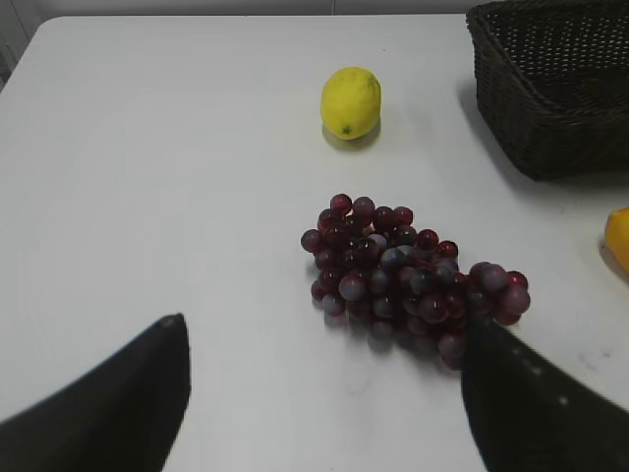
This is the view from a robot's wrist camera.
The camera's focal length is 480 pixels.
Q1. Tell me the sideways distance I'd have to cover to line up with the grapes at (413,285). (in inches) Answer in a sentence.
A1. For the fingers to line up with the grapes at (413,285), the hand should shift 2.4 inches to the right.

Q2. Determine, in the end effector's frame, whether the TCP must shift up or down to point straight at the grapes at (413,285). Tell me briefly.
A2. Move the gripper down.

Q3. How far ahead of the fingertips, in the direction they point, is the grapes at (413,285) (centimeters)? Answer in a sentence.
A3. Only counting the approach direction, the grapes at (413,285) is forward of the fingertip plane by 18.5 centimeters.

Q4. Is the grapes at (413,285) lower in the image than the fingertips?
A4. No.

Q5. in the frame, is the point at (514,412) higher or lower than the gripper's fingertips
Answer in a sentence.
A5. The point at (514,412) is lower in the frame.

